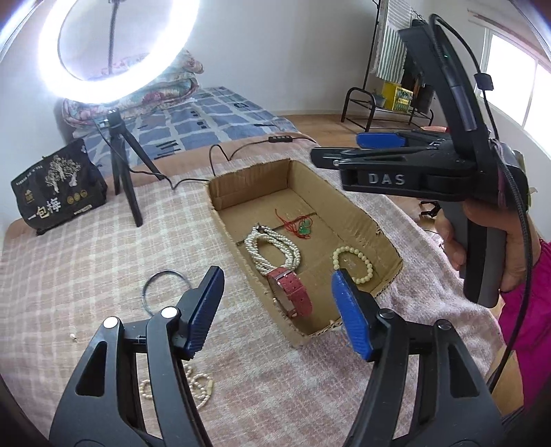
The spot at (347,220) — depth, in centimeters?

30.6

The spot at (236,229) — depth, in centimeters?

31.7

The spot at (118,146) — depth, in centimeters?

26.4

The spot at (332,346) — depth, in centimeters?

20.6

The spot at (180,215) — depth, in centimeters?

33.5

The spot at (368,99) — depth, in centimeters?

175.7

